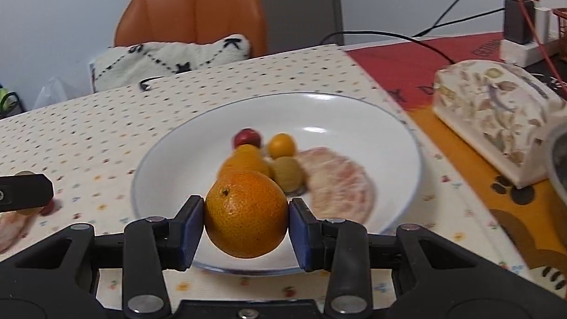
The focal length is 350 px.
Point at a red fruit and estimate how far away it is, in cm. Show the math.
Position in the image: (248, 136)
Opposite edges: (232, 138), (261, 138)
Size in pixels = 261 - 232 = 29 px
Physical size ≈ 2.5 cm
Distance from the camera = focal length · physical size / size in pixels = 350 · 2.5 / 29 = 30.2 cm
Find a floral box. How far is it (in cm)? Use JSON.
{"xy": [503, 112], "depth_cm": 21.4}
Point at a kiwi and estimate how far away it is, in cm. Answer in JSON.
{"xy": [288, 173], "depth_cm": 24.1}
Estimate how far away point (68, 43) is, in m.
1.637
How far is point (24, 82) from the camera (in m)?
1.683
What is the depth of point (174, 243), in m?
0.092
